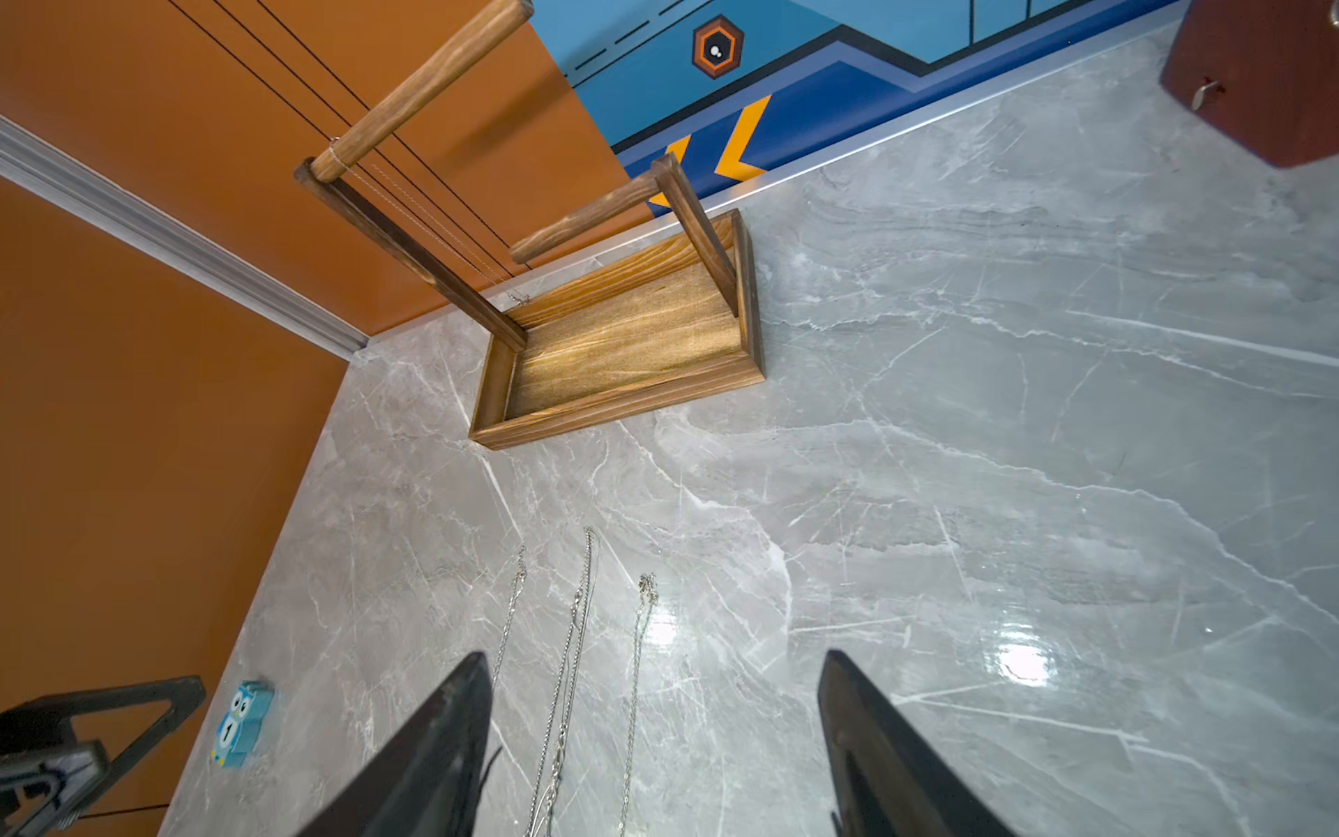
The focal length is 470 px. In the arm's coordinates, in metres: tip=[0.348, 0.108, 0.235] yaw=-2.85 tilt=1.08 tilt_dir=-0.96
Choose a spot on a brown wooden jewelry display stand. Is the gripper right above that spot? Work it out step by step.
Brown wooden jewelry display stand: pixel (644, 335)
Where the gripper would land: (856, 697)
Offset right in the image ≈ -0.143 m
Offset up in the image ≈ 0.291 m
Image right, in the arm's axes = (cos(yaw), sin(yaw)) = (cos(-2.85), sin(-2.85)) = (-0.958, -0.287)
Image up, in the arm's axes = (-sin(yaw), cos(yaw)) = (0.287, -0.958)
Move = offset right × image right + offset up × image up = -0.143 × (-0.958, -0.287) + 0.291 × (0.287, -0.958) = (0.221, -0.238) m
Target = tip + move = (0.348, 0.108) + (0.221, -0.238) = (0.569, -0.130) m
Distance to move = √(0.221² + (-0.238)²) = 0.325 m
Lined up (within 0.02 m)? 0.325 ≥ 0.02, so no
